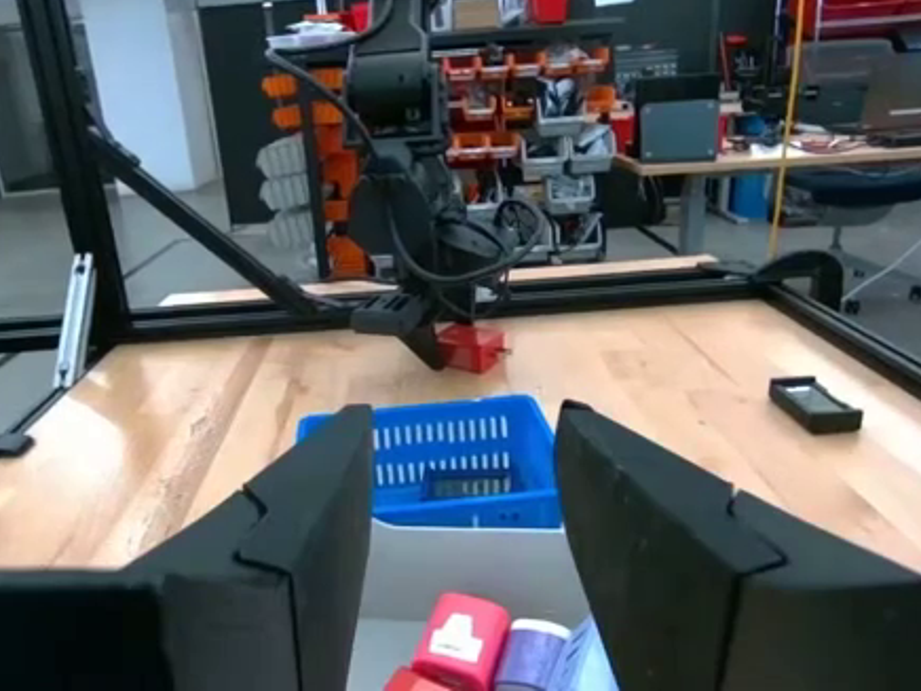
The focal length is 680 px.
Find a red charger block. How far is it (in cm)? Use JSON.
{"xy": [461, 647], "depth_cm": 28.1}
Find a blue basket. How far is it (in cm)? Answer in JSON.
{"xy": [489, 434], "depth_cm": 43.9}
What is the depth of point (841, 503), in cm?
39.5
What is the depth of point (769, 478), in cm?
42.3
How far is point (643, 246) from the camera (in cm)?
358.6
